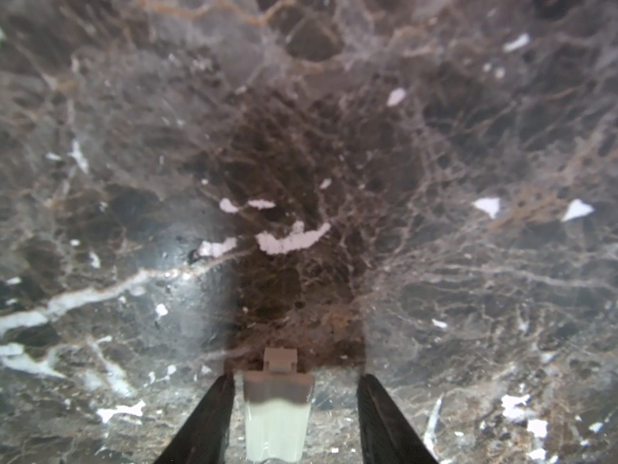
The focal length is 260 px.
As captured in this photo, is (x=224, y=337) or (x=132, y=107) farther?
(x=224, y=337)

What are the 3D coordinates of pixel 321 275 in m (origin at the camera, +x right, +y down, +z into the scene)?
(0.004, 0.013, 0.082)

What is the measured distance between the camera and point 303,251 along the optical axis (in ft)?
0.26

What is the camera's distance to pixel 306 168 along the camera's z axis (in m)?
0.07

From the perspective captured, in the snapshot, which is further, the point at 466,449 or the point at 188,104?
the point at 466,449

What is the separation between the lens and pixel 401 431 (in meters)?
0.07

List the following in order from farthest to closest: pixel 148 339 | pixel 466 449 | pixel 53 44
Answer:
pixel 466 449 → pixel 148 339 → pixel 53 44

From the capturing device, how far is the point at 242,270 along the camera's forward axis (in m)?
0.08

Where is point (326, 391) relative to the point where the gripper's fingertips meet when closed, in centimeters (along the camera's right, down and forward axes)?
(1.3, 0.5, 0.8)

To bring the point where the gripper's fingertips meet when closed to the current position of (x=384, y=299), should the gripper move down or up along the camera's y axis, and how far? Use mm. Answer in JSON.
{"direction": "up", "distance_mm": 32}

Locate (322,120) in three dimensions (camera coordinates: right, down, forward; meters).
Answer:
(0.003, -0.026, 0.066)

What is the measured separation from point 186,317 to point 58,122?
2.32 inches

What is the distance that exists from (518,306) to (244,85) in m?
0.11

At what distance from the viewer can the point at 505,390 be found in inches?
4.31

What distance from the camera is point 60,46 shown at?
0.180ft

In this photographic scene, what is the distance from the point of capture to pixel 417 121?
0.07 m

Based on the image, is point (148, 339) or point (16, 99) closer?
point (16, 99)

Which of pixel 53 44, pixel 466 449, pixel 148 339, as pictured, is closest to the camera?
pixel 53 44

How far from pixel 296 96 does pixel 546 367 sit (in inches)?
5.28

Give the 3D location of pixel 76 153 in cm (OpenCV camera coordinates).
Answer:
(-5.8, -1.8, 6.2)

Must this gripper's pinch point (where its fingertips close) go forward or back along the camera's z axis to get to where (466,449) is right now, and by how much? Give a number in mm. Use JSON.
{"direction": "forward", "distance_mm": 30}

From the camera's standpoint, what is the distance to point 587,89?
0.07 m

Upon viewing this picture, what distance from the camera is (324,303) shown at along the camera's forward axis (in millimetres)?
86

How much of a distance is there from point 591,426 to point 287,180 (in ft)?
0.57

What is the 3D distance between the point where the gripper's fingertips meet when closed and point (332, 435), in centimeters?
3.8

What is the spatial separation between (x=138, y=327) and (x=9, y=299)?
1.49 inches

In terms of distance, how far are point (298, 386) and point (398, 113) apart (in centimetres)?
8.4
